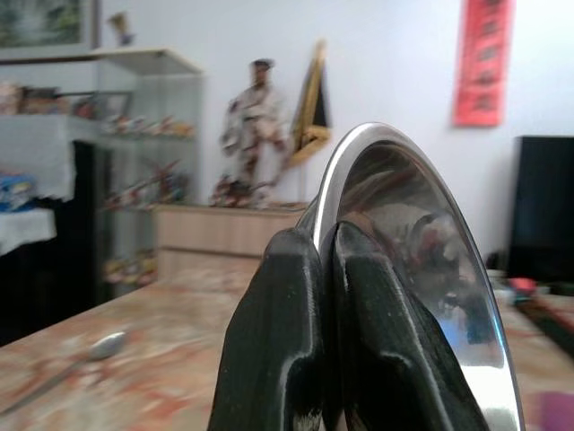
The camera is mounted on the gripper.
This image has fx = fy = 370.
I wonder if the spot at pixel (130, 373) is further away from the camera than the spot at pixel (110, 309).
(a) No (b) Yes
a
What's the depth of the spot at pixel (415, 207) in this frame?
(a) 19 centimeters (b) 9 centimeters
a
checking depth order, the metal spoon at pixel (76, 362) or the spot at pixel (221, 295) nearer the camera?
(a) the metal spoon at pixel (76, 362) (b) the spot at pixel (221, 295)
a
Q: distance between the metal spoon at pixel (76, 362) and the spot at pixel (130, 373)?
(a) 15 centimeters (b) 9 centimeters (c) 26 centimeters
b
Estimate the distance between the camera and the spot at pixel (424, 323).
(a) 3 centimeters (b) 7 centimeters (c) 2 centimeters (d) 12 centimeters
b
